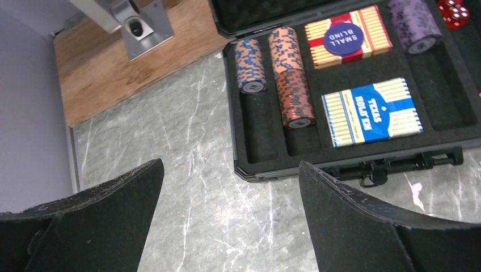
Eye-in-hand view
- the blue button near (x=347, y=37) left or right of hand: Right.
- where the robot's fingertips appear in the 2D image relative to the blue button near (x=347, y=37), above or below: Below.
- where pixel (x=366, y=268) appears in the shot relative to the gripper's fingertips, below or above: Below.
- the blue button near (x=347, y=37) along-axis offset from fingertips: 21 cm.
